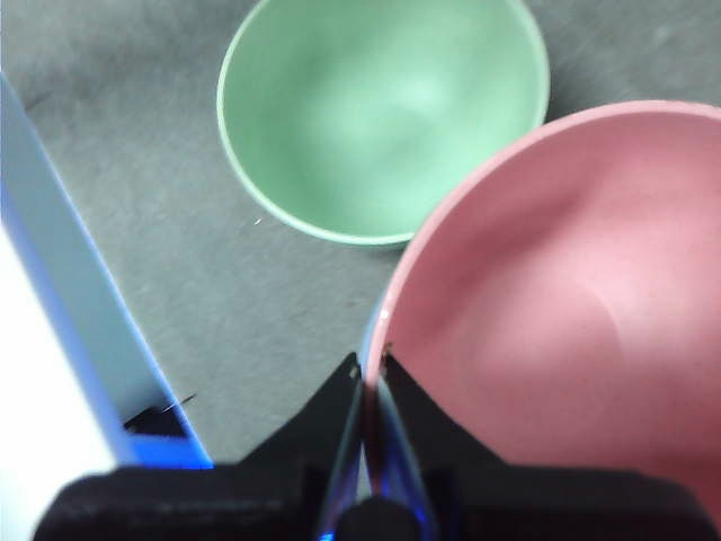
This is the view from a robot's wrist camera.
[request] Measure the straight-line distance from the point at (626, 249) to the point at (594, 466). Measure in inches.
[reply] 2.9 inches
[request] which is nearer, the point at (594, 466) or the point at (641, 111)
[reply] the point at (641, 111)
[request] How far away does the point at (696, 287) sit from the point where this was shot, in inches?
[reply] 6.7 inches
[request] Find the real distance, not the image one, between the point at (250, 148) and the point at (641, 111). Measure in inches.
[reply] 7.0 inches
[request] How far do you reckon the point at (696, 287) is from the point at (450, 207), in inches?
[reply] 4.0 inches
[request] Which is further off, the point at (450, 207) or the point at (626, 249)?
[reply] the point at (626, 249)
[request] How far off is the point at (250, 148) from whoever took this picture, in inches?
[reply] 9.8 inches
